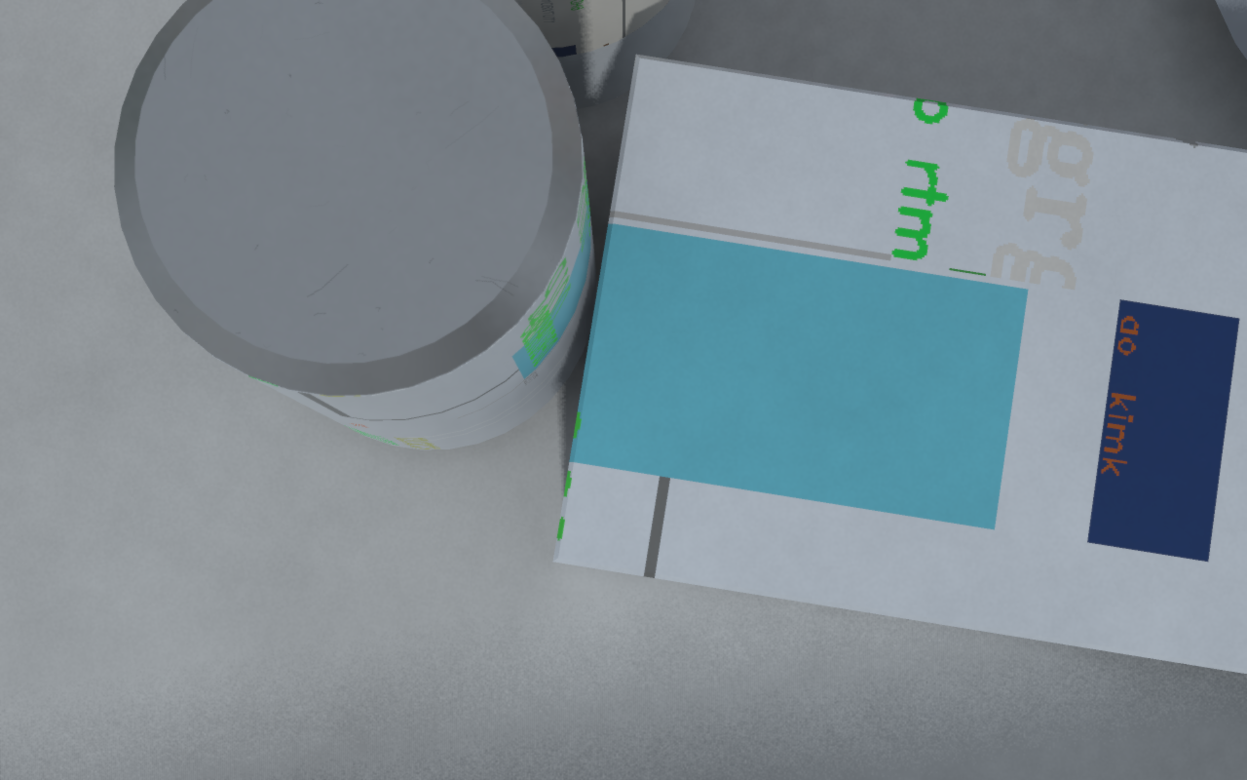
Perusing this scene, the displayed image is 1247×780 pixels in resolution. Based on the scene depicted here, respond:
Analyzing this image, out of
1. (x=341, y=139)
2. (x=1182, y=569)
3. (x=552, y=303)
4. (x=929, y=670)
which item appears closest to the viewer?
(x=341, y=139)

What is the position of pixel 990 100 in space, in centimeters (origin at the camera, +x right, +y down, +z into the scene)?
(7.6, -6.0, 37.8)

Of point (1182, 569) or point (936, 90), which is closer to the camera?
point (1182, 569)

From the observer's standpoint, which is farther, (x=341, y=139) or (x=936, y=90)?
(x=936, y=90)

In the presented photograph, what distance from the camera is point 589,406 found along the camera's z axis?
1.011 feet

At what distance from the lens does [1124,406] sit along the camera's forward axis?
1.010 feet

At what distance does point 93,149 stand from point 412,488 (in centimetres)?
9.7

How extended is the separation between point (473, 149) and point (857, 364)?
8.7cm

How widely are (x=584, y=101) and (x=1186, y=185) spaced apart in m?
0.12

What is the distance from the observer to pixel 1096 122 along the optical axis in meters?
0.38

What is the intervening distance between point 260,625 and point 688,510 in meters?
0.11

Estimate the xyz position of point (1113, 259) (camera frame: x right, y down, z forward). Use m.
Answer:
(0.083, -0.022, 0.310)

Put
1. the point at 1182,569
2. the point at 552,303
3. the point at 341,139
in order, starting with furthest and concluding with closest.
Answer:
the point at 1182,569 → the point at 552,303 → the point at 341,139

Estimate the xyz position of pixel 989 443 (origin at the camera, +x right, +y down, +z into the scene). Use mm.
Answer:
(62, 9, 307)

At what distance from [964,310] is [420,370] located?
0.340 ft

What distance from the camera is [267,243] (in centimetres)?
25.2

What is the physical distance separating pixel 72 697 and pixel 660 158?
16.4cm

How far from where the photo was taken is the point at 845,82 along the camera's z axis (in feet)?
1.24

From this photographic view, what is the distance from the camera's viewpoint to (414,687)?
36.7 cm

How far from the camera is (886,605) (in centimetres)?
30.5

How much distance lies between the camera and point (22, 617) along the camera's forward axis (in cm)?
36.8

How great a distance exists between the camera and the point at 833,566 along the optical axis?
30.5 cm
